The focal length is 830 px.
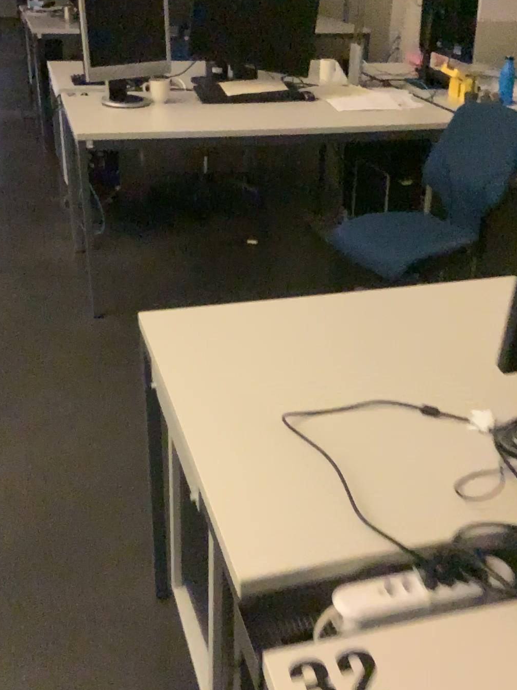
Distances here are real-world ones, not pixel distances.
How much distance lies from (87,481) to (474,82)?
2.86 meters

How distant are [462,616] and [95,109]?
2947 millimetres

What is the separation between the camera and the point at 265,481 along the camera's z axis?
116 cm

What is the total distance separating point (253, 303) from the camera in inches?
68.2

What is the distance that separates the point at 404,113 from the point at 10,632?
8.64 ft

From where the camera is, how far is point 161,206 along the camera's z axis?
4.54 meters

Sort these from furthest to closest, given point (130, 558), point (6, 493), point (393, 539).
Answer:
1. point (6, 493)
2. point (130, 558)
3. point (393, 539)

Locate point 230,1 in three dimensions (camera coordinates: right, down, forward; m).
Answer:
(-0.12, -1.48, 3.58)

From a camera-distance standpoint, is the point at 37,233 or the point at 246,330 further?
the point at 37,233

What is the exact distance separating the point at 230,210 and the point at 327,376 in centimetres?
325

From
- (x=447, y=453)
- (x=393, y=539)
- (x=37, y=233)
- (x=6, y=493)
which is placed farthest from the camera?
(x=37, y=233)

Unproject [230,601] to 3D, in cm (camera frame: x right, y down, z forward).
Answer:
(-3, 32, 103)

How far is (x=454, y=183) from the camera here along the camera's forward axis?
3.16 metres

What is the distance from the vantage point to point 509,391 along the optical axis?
139 cm

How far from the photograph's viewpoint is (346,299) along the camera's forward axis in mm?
1728

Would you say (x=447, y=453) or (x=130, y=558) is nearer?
(x=447, y=453)

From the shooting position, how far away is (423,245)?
3.00 m

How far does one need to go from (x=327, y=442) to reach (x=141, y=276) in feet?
8.60

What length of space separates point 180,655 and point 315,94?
276 centimetres

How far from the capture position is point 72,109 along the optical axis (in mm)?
3417

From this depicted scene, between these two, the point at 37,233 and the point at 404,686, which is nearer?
the point at 404,686

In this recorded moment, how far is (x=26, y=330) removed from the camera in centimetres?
324

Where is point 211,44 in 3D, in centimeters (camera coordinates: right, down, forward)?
(-20, -131, 363)
